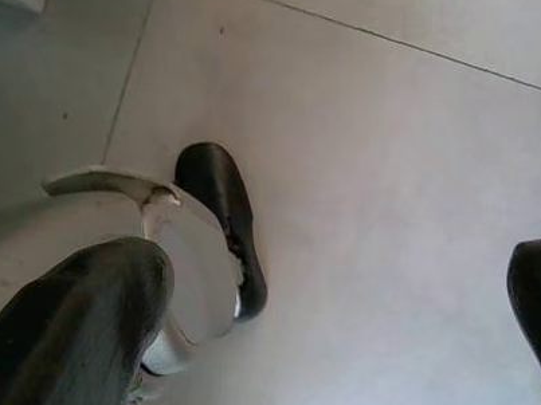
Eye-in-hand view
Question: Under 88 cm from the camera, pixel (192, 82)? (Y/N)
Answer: Y

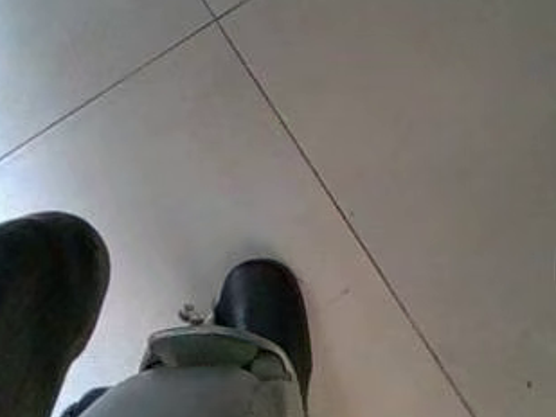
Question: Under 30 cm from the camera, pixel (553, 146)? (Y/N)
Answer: N

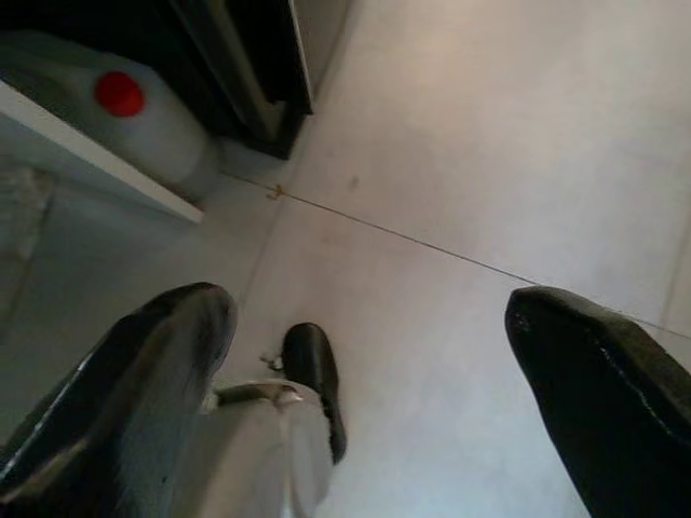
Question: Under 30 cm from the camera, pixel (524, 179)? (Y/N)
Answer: N

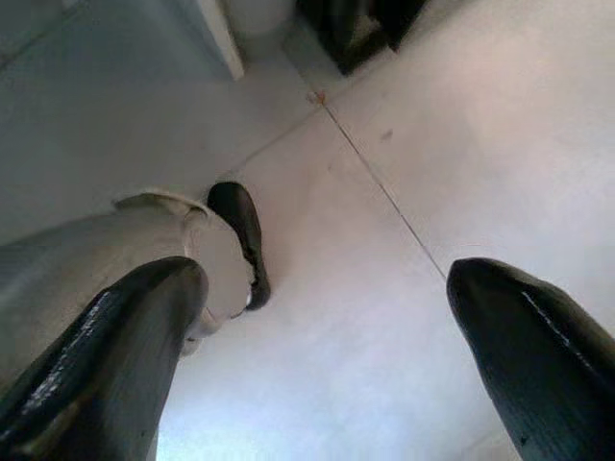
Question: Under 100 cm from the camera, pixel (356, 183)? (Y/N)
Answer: Y

